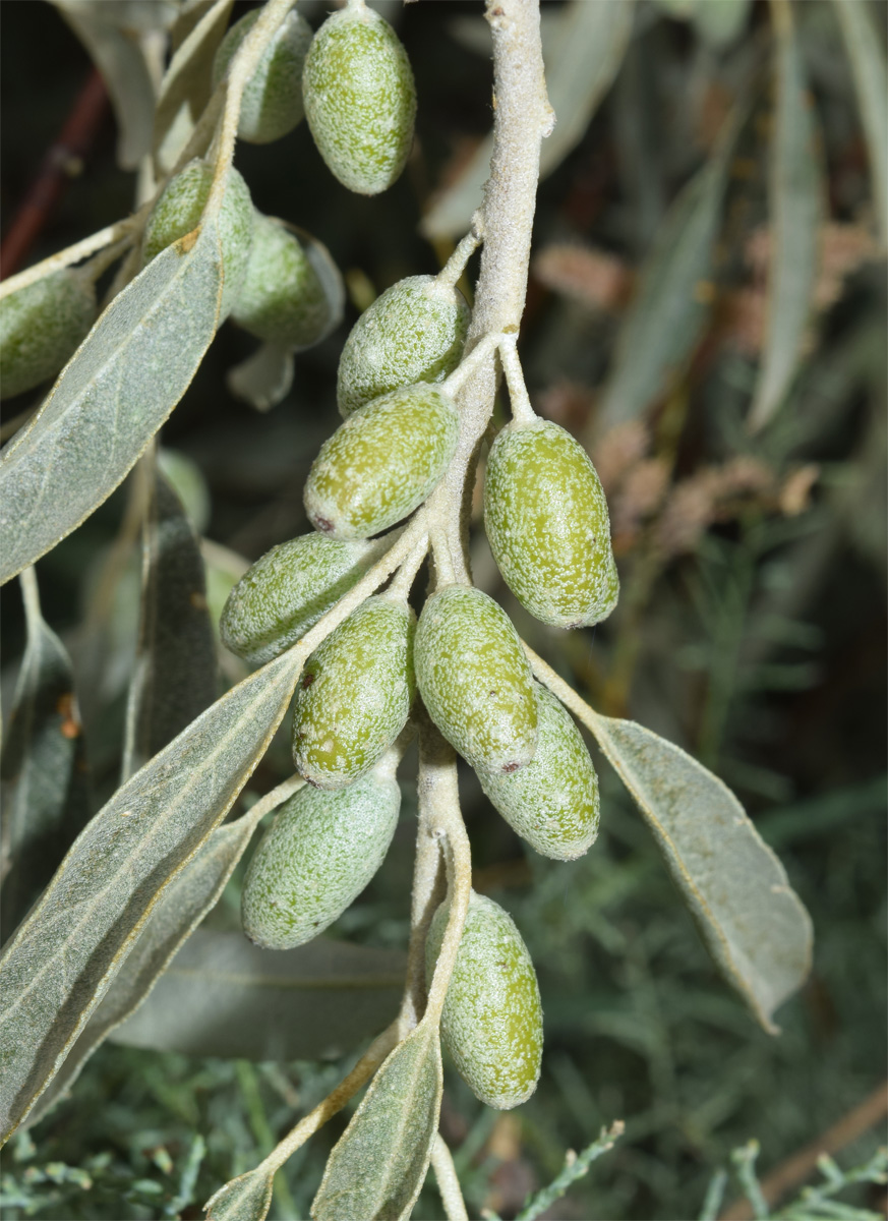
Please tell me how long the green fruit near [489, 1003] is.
12 mm

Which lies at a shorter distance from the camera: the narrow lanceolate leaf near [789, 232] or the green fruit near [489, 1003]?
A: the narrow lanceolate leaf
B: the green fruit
B

